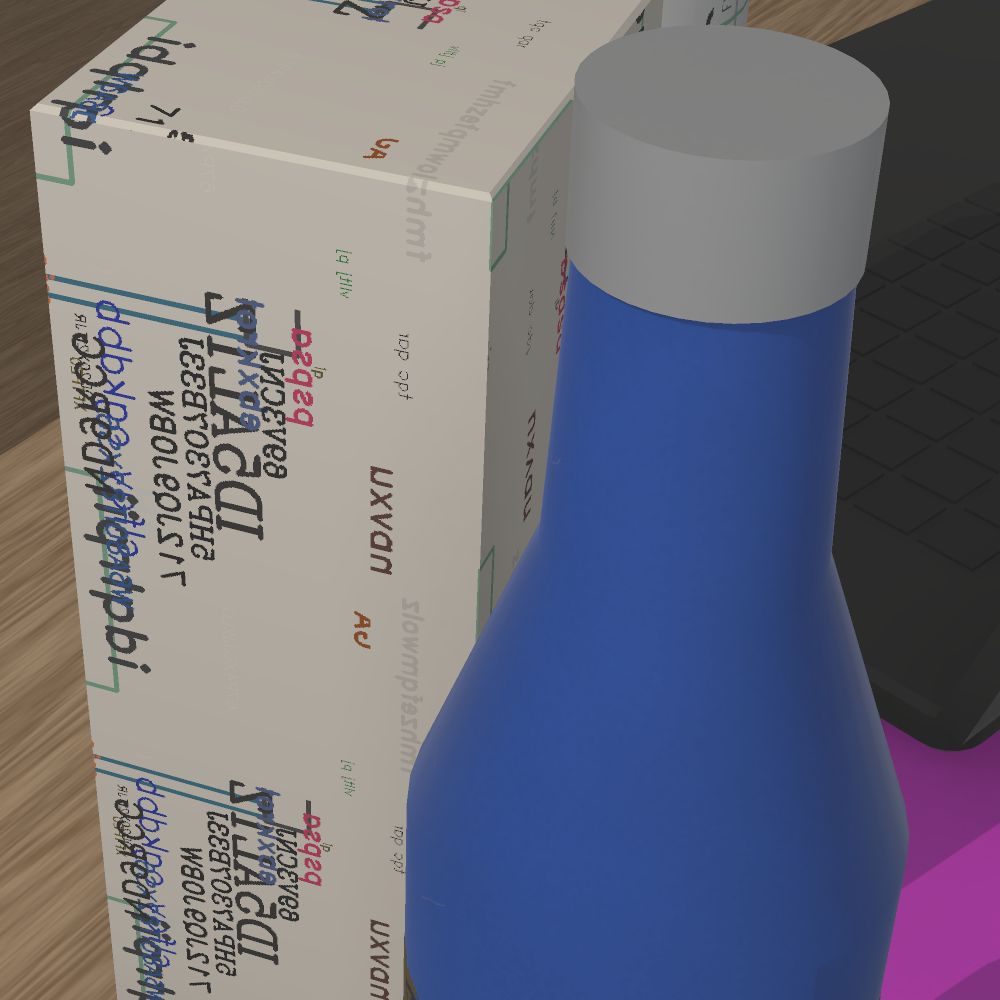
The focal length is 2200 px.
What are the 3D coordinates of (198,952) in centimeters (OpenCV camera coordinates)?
(-5.1, 7.6, 37.1)

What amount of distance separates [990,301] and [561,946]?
40.9 cm

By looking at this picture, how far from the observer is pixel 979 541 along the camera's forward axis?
521 mm

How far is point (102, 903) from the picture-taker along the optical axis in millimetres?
434

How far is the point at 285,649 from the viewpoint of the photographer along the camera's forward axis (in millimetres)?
324

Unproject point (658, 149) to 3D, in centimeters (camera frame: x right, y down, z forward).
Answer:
(1.4, -3.2, 19.8)

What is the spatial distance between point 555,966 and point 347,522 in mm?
86

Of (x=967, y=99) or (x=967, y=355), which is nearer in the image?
(x=967, y=355)

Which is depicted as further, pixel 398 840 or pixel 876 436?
pixel 876 436

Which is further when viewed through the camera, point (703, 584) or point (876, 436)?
point (876, 436)

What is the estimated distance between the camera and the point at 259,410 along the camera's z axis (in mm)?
301

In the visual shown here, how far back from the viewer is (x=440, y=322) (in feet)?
0.927

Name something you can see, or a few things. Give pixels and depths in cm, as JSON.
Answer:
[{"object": "bottle", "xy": [680, 573], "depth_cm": 22.3}]

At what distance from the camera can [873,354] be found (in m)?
0.590

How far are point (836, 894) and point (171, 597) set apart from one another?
0.124m

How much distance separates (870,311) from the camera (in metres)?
0.607

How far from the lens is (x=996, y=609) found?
1.645 ft

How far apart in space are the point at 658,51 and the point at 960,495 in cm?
33.8
